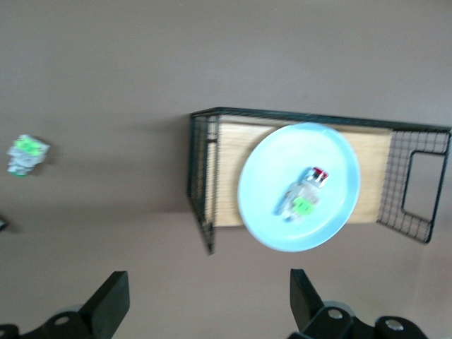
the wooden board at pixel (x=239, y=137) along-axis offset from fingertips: 20.9 centimetres
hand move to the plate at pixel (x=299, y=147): right 10.9 centimetres, up 7.7 centimetres, forward 22.7 centimetres
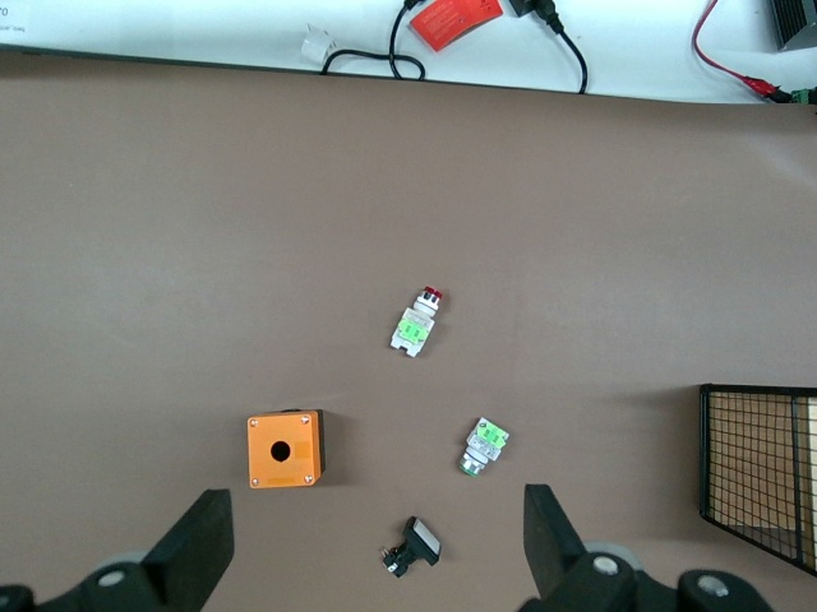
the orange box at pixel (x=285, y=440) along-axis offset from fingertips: 36.5 centimetres
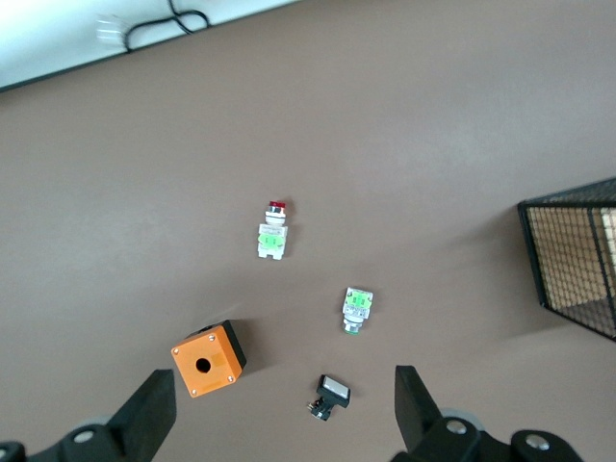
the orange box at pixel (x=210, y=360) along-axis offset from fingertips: 34.2 centimetres
